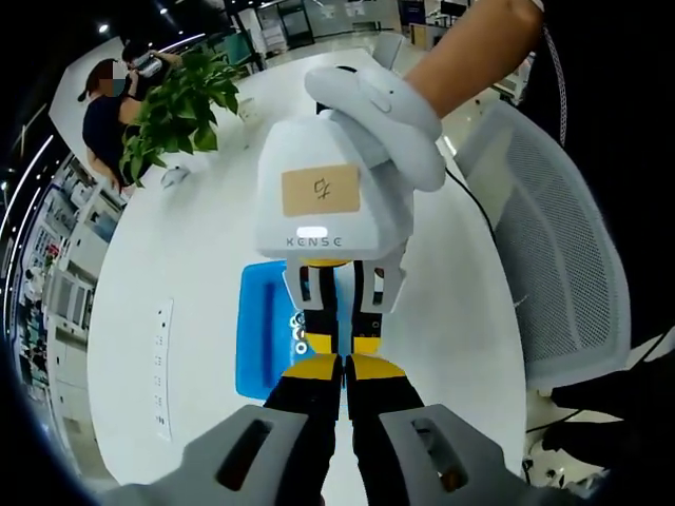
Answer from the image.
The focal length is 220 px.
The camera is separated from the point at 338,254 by 8cm.
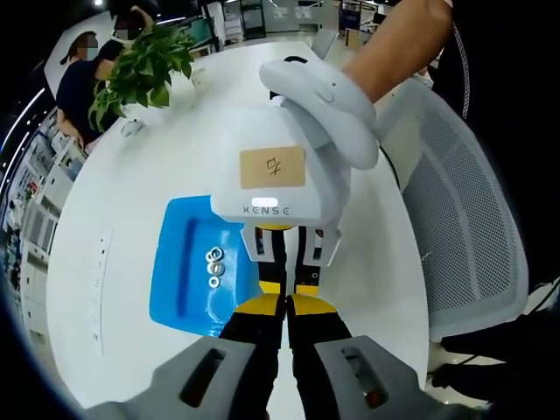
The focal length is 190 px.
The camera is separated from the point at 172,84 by 70cm.
